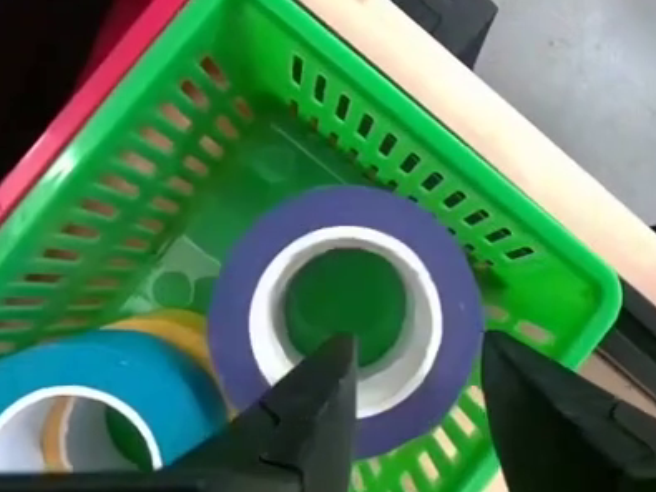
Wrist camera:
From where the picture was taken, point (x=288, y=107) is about 158 millimeters away.
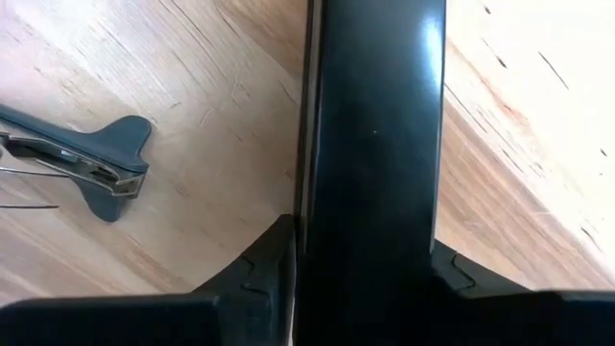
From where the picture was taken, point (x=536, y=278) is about 127 millimeters away.
